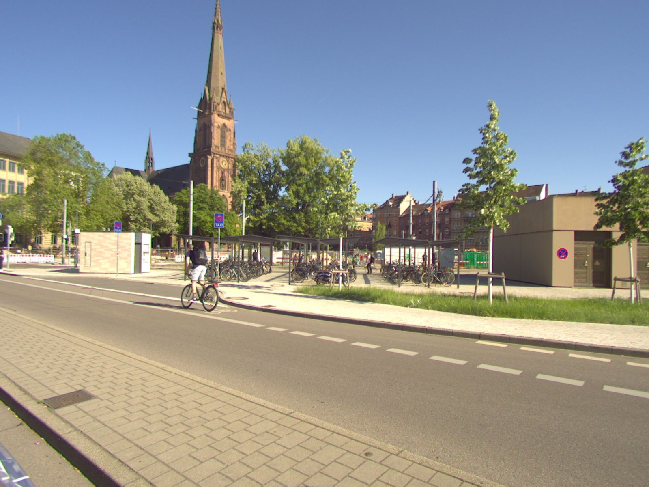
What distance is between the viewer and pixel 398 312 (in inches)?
423

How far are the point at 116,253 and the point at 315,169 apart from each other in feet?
146

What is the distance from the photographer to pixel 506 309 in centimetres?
1065

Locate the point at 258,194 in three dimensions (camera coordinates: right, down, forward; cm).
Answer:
(-1076, -775, 6526)

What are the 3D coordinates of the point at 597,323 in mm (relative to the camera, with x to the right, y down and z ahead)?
(6550, 1865, 10006)

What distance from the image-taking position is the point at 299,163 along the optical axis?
6310 centimetres

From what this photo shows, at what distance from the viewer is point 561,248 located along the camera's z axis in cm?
2106

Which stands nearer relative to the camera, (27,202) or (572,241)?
(572,241)

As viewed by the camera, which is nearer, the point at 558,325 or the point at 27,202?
the point at 558,325

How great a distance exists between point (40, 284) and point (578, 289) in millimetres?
26182

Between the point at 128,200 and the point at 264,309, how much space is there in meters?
76.8

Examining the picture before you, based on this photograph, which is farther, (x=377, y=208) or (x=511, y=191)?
(x=377, y=208)

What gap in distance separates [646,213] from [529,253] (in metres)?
10.3

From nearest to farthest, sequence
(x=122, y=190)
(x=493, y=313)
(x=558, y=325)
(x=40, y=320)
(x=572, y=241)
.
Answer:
(x=40, y=320), (x=558, y=325), (x=493, y=313), (x=572, y=241), (x=122, y=190)

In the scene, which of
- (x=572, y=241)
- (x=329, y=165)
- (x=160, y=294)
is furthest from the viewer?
(x=329, y=165)

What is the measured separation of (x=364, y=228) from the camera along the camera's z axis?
16909 mm

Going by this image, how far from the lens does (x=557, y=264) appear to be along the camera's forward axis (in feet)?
69.0

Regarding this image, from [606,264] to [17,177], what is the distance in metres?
94.5

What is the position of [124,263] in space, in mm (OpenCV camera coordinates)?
(-13500, 1315, 26833)

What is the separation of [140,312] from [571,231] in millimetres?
20482

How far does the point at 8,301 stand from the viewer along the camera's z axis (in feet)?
38.2

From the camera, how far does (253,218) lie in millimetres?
64240

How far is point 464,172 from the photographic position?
12.5m
